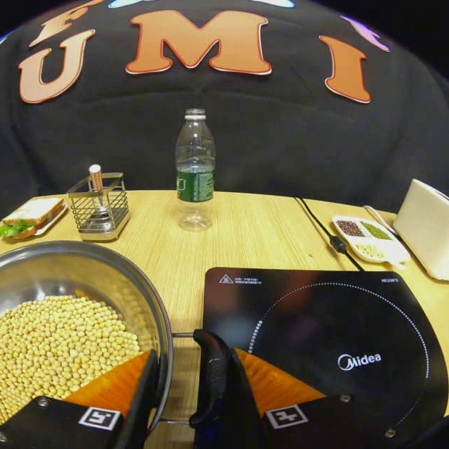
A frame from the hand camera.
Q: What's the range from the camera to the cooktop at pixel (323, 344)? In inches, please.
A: The depth is 6.2 in.
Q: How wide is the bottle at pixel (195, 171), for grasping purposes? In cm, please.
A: Somewhere near 5.9 cm.
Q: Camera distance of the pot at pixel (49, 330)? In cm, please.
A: Close to 19.2 cm.
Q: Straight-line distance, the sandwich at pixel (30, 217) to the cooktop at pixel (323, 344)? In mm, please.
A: It's about 525 mm.
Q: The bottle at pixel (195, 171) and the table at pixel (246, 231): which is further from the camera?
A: Farther: the table
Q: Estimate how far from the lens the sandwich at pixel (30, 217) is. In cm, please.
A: I'd estimate 37.5 cm.
